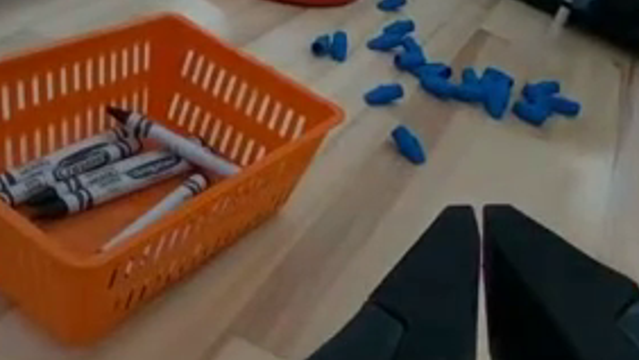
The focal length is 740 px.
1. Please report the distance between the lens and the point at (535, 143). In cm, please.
48.4 centimetres
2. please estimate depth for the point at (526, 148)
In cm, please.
47.5 centimetres
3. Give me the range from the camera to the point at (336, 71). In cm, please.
49.4 centimetres
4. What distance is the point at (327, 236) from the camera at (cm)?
36.1 centimetres
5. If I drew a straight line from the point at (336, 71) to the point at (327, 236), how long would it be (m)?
0.167 metres
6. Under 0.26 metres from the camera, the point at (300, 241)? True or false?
false
